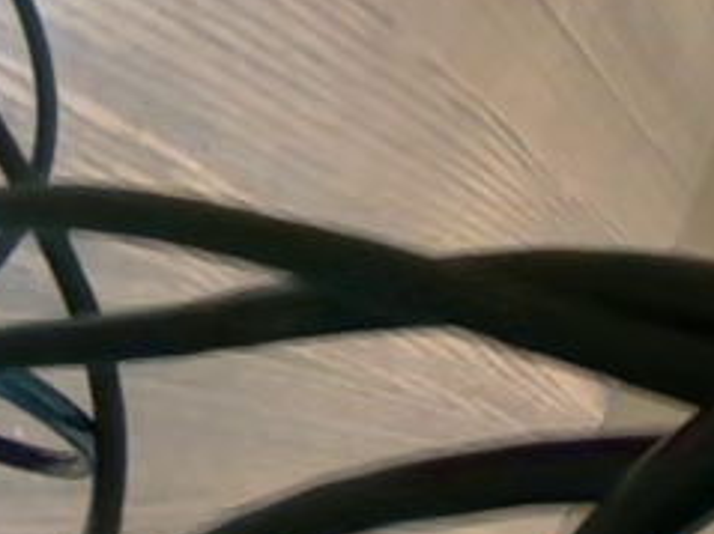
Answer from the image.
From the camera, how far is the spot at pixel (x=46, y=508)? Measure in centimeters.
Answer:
47.0 cm
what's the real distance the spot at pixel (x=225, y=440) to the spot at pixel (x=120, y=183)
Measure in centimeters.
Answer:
16.1 cm
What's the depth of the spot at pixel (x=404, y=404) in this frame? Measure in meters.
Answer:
0.662 m
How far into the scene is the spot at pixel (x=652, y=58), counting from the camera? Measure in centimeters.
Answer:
79.3 cm
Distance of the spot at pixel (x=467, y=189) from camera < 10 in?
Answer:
no
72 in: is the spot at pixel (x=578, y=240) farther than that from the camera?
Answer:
no
